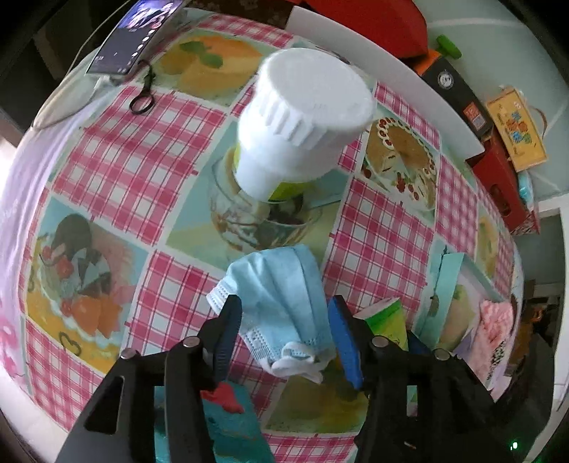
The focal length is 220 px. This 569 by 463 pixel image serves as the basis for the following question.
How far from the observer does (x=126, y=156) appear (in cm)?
12.9

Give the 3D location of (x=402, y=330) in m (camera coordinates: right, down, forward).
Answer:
(0.100, 0.072, 0.155)

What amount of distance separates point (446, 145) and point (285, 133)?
1.035 feet

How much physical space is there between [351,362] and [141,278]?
0.140 m

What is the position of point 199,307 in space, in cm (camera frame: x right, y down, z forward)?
(-5.8, 4.3, 14.0)

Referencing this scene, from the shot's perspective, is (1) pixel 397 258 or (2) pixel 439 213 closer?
(1) pixel 397 258

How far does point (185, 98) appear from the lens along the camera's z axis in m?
0.147

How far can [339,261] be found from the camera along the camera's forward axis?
0.563ft

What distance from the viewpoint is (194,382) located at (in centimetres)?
5.9

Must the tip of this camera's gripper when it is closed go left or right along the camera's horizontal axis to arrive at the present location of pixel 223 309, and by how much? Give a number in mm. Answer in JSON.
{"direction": "left", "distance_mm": 29}

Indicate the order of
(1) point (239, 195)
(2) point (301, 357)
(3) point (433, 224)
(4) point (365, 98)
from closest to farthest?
(4) point (365, 98), (2) point (301, 357), (1) point (239, 195), (3) point (433, 224)

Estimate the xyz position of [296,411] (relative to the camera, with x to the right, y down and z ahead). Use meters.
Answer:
(0.012, 0.144, 0.149)

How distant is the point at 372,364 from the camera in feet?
0.227

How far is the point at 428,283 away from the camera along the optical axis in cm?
19.9

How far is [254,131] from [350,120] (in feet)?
0.140

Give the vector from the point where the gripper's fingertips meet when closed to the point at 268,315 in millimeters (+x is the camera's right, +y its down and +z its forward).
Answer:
(-9, 9, 3)

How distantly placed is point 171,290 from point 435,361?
157 millimetres

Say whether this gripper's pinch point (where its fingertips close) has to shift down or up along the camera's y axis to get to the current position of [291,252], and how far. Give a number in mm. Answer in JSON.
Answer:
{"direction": "up", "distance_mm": 30}

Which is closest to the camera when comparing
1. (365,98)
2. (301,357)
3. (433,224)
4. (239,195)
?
(365,98)

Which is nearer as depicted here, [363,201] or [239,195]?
[239,195]

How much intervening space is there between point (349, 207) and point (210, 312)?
139 millimetres

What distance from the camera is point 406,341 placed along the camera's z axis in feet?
0.516

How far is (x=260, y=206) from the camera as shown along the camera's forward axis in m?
0.162

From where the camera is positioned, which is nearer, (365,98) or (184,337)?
(365,98)

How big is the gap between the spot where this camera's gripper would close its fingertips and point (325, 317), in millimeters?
34

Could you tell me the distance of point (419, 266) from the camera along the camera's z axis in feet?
0.648

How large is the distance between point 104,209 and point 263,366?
16.3 centimetres
